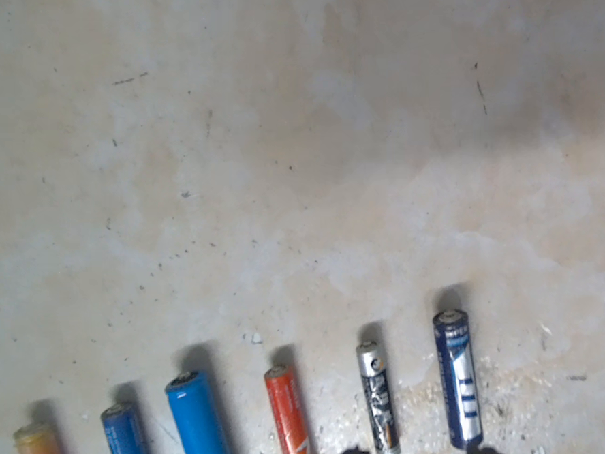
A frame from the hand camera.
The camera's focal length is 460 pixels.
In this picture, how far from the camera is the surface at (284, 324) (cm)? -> Approximately 18.1 cm.
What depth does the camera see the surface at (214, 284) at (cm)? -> Approximately 18.2 cm.
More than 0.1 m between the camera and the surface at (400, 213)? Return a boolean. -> True
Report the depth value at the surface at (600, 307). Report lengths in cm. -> Approximately 16.3 cm.
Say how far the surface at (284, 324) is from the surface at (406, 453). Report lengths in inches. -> Approximately 2.7 in.
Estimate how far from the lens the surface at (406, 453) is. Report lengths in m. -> Approximately 0.181 m.
